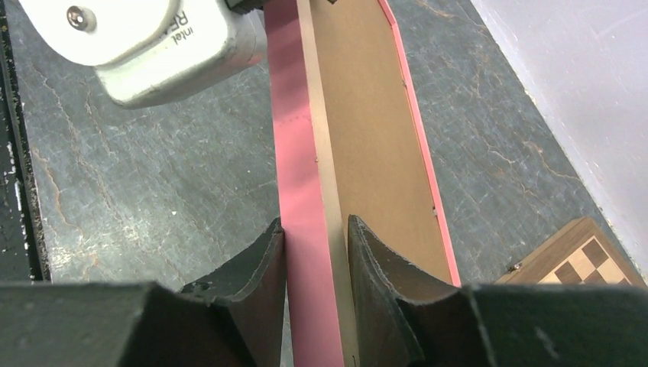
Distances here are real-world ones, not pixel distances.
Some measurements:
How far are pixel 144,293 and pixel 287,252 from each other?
90 mm.
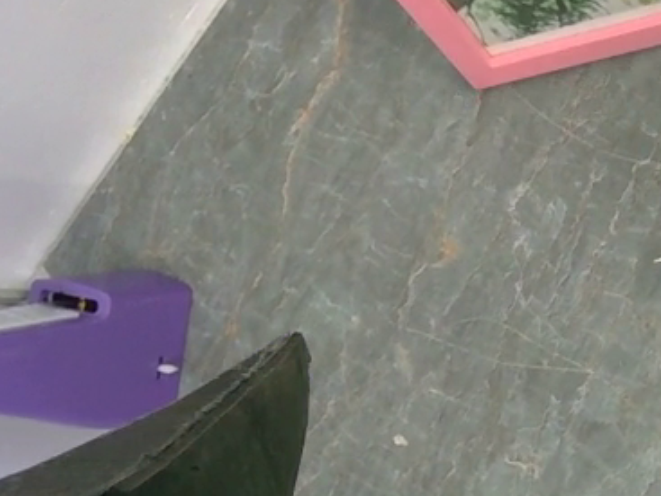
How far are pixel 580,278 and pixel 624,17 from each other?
150 mm.
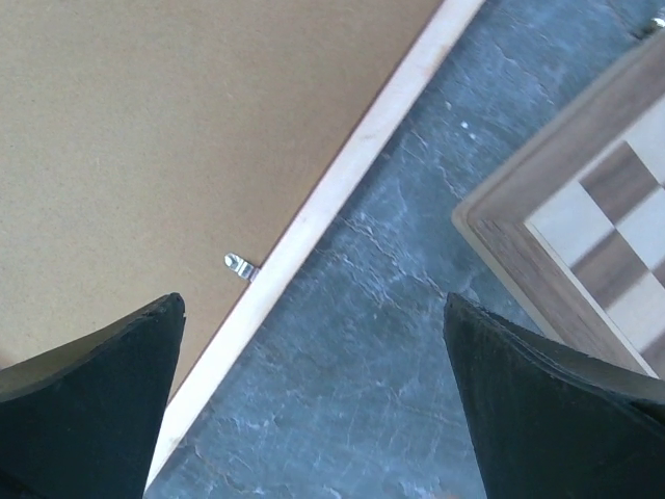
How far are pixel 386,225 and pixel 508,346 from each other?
145 mm.
